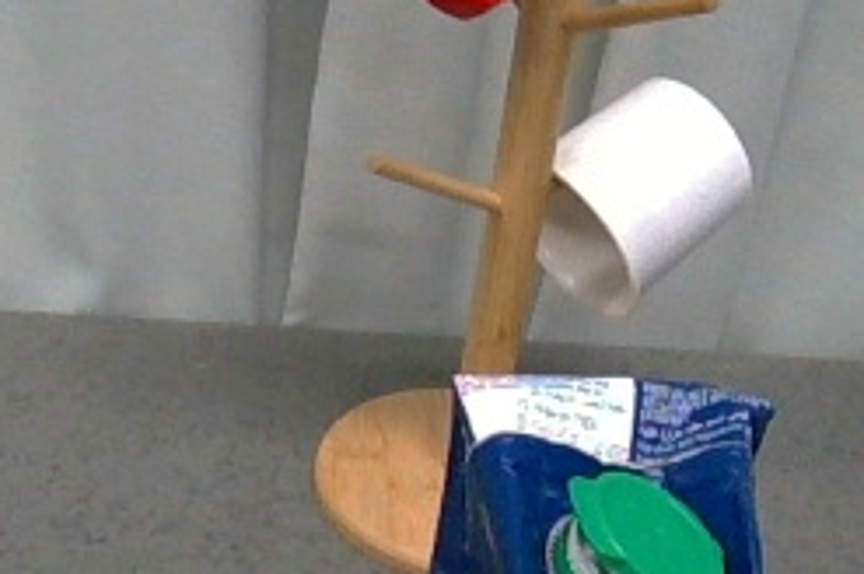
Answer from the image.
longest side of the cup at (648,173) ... 3.5 inches
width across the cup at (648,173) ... 2.4 inches
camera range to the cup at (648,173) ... 20.2 inches
